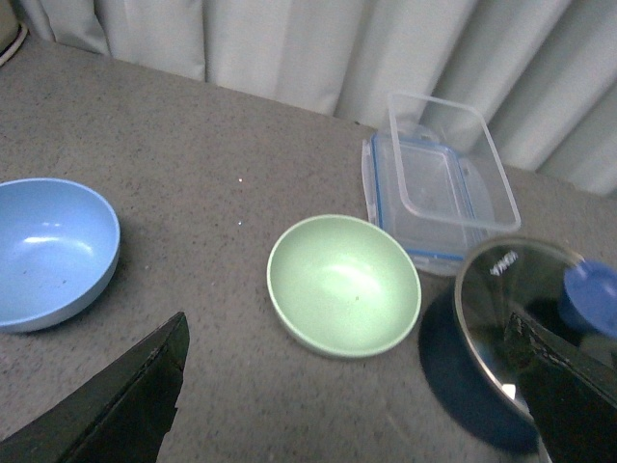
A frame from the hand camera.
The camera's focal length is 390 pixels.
To be level with the green bowl near (343, 284), the gripper must still advance 22.4 cm.
In this image, the depth of the blue bowl near (59, 226) is roughly 33.8 cm.
To line the gripper up with the blue bowl near (59, 226), it needs to move 23.0 cm left.
Measured sideways from the fingers, the position of the green bowl near (343, 284) is 2.5 cm right.
